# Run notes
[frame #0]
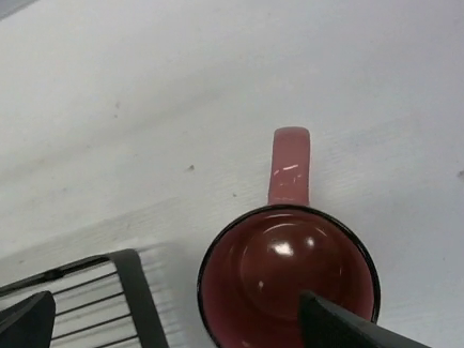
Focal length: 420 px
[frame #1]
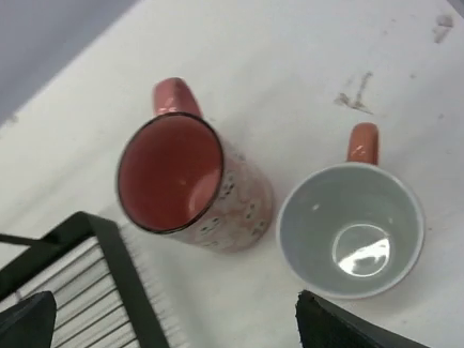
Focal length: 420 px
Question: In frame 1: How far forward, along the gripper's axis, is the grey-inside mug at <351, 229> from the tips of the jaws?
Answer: 131 millimeters

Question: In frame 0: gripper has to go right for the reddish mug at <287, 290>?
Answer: yep

